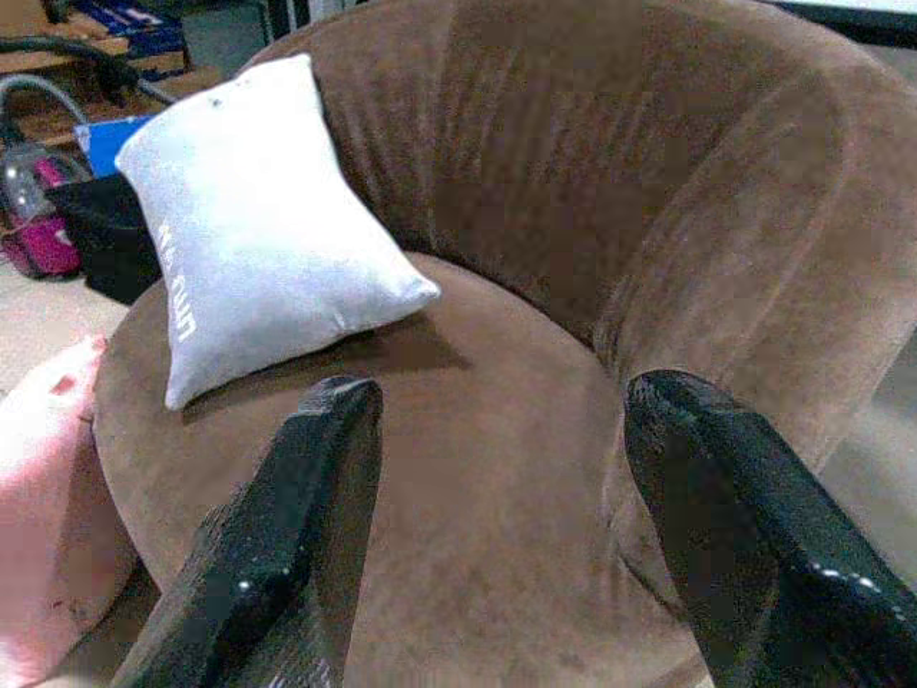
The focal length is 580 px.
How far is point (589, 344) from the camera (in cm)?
68.0
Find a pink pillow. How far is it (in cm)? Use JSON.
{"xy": [68, 558], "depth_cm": 65.9}
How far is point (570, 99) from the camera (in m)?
0.667
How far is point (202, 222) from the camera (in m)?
0.561
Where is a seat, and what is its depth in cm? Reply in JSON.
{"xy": [635, 187], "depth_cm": 60.0}
